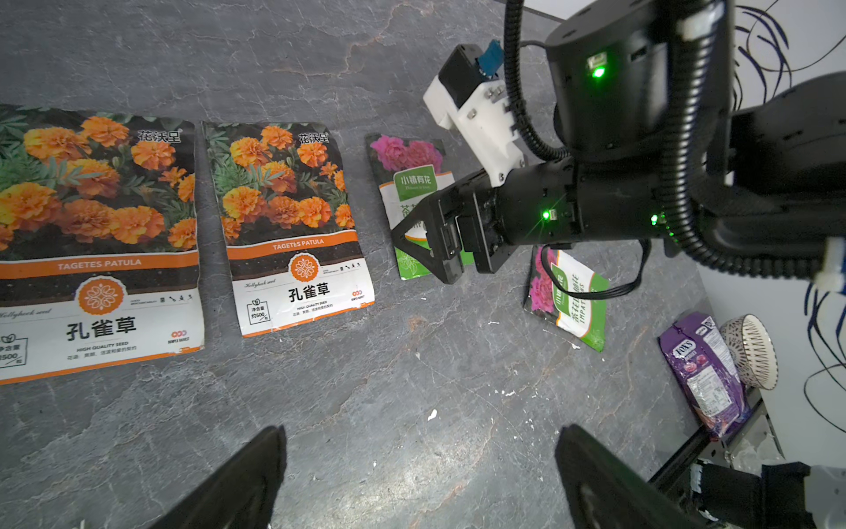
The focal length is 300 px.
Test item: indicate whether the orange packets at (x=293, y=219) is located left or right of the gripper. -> left
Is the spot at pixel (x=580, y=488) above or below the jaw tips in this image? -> below
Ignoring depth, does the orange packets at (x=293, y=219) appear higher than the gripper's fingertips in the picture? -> yes
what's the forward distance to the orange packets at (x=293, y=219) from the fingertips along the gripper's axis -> about 190 millimeters
